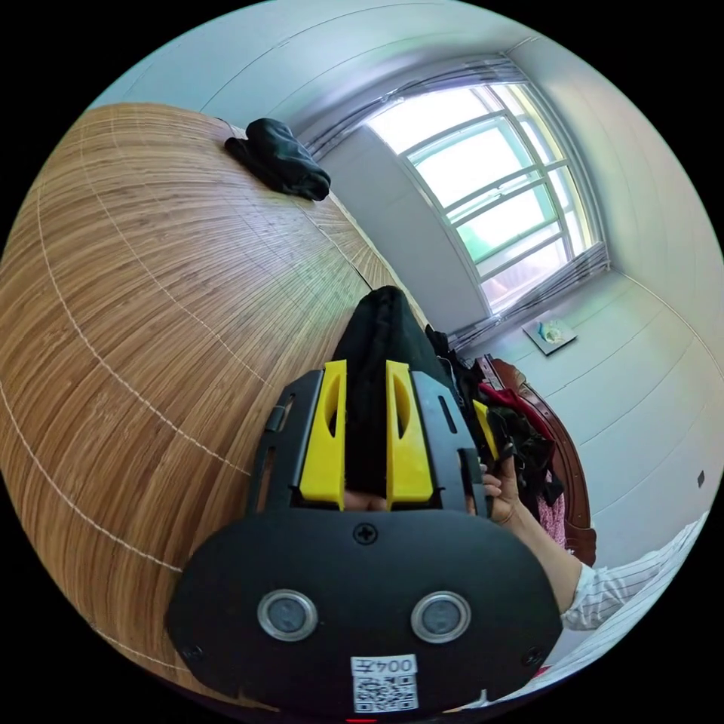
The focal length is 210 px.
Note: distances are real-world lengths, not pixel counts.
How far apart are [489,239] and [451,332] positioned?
1.192m

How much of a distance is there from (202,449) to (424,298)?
2390mm

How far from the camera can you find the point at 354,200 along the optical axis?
5.445ft

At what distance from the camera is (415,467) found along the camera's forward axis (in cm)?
6.8

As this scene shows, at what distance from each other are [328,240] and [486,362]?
2163 mm

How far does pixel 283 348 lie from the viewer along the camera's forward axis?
201mm

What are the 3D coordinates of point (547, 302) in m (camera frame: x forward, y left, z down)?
(1.961, -2.210, -0.805)

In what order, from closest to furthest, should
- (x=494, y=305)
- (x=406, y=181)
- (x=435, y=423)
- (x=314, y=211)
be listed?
1. (x=435, y=423)
2. (x=314, y=211)
3. (x=406, y=181)
4. (x=494, y=305)

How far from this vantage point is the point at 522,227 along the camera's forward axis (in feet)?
5.451

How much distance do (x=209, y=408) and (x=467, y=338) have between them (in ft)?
8.665

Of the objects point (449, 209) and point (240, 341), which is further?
point (449, 209)

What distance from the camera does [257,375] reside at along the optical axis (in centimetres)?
16.1

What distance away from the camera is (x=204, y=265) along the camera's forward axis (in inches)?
6.02

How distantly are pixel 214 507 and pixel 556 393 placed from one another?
2.304 metres

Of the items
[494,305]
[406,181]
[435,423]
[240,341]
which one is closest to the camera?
[435,423]

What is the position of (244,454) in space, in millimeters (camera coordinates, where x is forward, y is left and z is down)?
(121, 80, 57)

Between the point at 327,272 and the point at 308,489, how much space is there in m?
0.397

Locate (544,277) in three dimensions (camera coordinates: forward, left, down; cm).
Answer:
(191.4, -218.2, -112.1)

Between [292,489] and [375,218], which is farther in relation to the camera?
[375,218]

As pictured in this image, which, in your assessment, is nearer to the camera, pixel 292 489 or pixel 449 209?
pixel 292 489

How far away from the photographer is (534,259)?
6.067 feet

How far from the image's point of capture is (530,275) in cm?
198.2

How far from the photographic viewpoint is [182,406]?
0.100 metres
